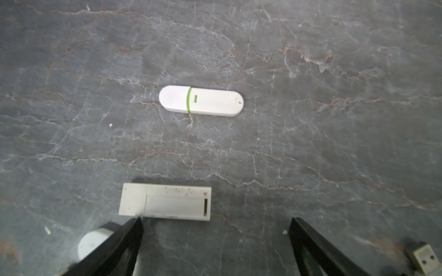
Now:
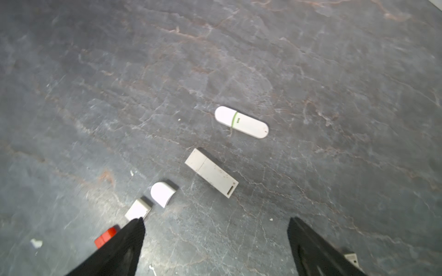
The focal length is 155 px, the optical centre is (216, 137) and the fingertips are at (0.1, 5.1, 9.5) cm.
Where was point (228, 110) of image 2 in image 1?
[176, 89]
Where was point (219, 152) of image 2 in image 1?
[181, 154]
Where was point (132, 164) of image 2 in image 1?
[46, 215]
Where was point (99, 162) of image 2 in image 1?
out of view
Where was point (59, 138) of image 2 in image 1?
out of view
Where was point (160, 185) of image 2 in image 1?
[93, 236]
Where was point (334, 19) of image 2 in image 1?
out of view
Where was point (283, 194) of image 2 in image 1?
[291, 186]
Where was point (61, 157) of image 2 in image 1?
out of view
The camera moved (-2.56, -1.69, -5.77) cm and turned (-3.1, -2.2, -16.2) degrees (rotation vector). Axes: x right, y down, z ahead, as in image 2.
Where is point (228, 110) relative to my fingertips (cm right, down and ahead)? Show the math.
Same point in image 1: (176, 89)
Lens distortion: small
Without the rotation = (176, 89) rotated by (3.1, 2.2, 16.2) degrees = (198, 72)
Disparity in y = 72 - 110 = -38 px
Pixels from centre = 72 - 137 = -65 px
Depth = (focal length * move down - pixels from centre * move ahead) / disparity = (155 * (-1.69) - (-65) * (-5.77)) / (-38) = (-261.95 - 375.05) / (-38) = -637 / (-38) = 16.8 cm
Right of the camera ≈ 1.2 cm
Down from the camera ≈ -2.7 cm
From the fingertips = (right, down, depth) - fingertips = (1.2, -2.7, 16.8) - (0.1, 5.1, 9.5) = (1.1, -7.8, 7.3) cm
Would the fingertips close on that exact spot? no
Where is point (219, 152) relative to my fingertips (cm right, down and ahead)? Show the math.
Same point in image 1: (181, 154)
Lens distortion: small
Without the rotation = (181, 154) rotated by (3.1, 2.2, 16.2) degrees = (185, 136)
Disparity in x = 185 - 219 = -34 px
Pixels from centre = 185 - 216 = -31 px
Depth = (focal length * move right - pixels from centre * move ahead) / disparity = (155 * (-2.56) - (-31) * (-5.77)) / (-34) = (-396.8 - 178.87) / (-34) = -575.67 / (-34) = 16.9 cm
Right of the camera = (x - centre x) * depth / focal length = (219 - 216) * 16.9 / 155 = 0.3 cm
Down from the camera = (y - centre y) * depth / focal length = (152 - 137) * 16.9 / 155 = 1.6 cm
From the fingertips = (right, down, depth) - fingertips = (0.3, 1.6, 16.9) - (0.1, 5.1, 9.5) = (0.2, -3.5, 7.4) cm
Would the fingertips close on that exact spot? no
